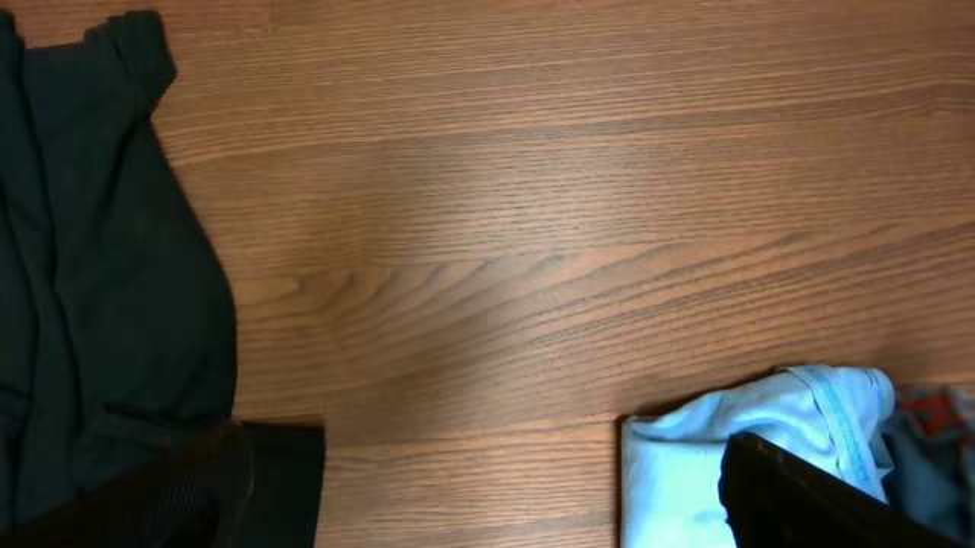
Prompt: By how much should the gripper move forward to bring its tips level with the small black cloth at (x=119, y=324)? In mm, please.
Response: 207 millimeters

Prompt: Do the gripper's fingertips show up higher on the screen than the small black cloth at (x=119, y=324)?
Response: no

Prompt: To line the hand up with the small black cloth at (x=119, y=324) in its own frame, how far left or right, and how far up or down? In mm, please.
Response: left by 246 millimeters, then down by 102 millimeters

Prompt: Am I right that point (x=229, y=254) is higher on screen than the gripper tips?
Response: yes

